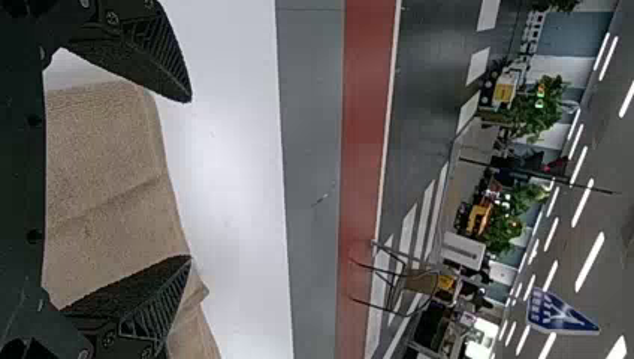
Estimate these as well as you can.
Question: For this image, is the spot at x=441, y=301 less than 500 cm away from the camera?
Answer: Nope

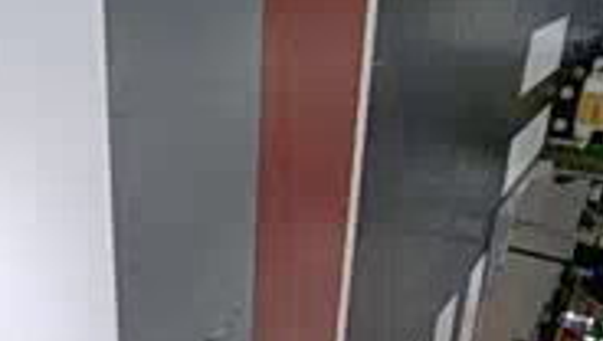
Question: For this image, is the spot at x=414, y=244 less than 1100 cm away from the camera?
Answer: Yep

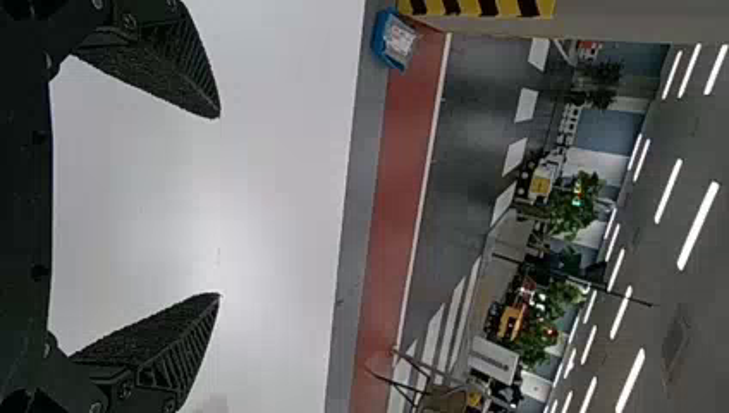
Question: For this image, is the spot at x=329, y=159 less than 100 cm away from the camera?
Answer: Yep

